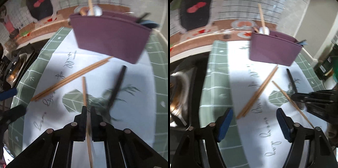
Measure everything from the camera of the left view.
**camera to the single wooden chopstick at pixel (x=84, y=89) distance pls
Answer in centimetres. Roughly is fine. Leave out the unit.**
16

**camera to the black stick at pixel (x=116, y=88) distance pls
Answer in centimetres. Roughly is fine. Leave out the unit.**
15

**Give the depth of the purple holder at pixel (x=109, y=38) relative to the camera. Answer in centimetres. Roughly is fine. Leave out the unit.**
15

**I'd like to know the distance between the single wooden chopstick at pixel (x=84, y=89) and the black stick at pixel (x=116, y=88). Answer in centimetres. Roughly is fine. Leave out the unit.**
7

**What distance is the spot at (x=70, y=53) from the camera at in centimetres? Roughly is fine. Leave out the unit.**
22

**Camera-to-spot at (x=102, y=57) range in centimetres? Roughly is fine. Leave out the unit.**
19

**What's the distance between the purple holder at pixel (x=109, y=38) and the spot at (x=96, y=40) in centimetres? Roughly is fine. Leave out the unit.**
3

